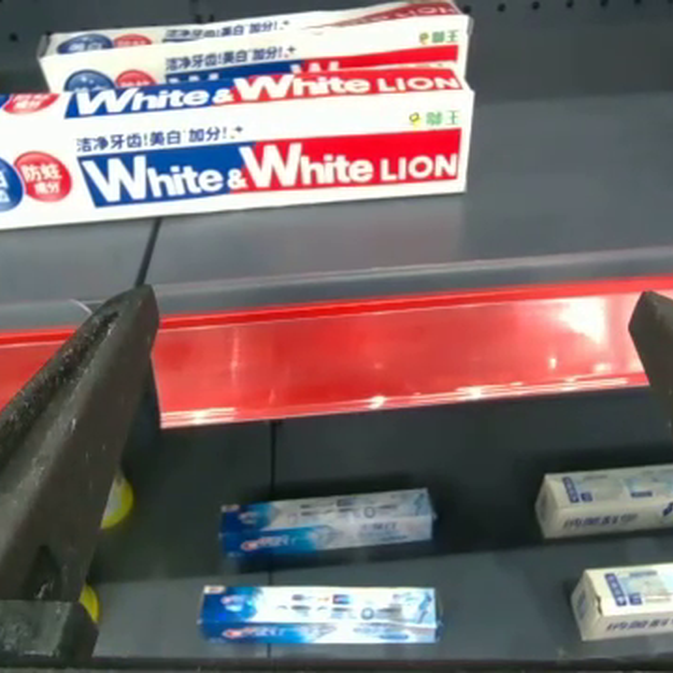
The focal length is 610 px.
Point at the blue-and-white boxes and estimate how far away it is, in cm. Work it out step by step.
Position in the image: (322, 528)
Opposite edges: (220, 533), (432, 514)
Span in pixels = √((432 − 220)² + (533 − 514)²) = 213 px
True span ≈ 20.5 cm
Depth = focal length × true span ÷ span in pixels = 610 × 20.5 ÷ 213 = 58.7 cm
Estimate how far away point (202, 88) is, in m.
0.237
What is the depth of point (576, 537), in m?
0.608
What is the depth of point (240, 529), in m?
0.587
